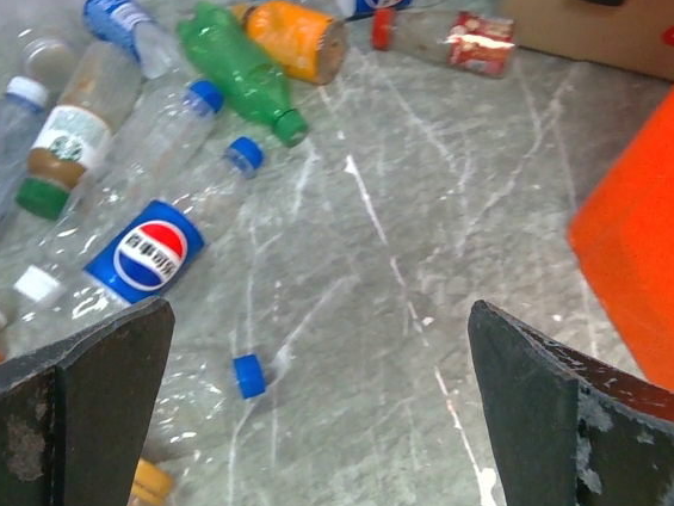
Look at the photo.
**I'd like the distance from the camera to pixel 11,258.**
43.4 cm

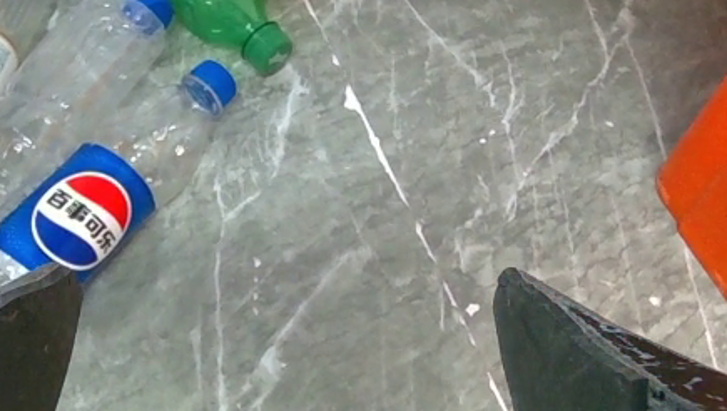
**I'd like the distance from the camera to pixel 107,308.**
39.9 cm

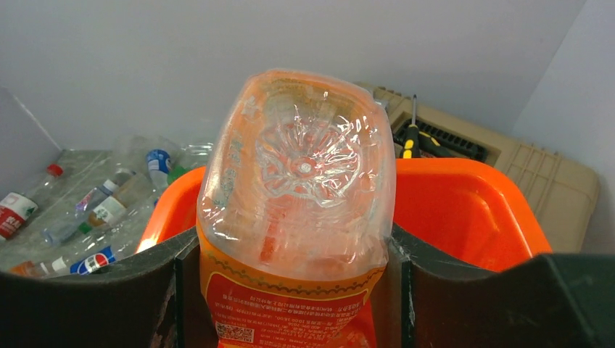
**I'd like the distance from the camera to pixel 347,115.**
12.5 cm

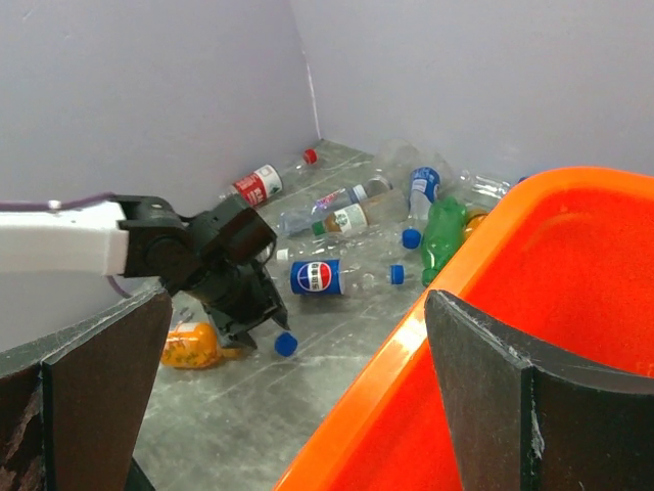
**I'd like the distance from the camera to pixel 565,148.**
67.8 cm

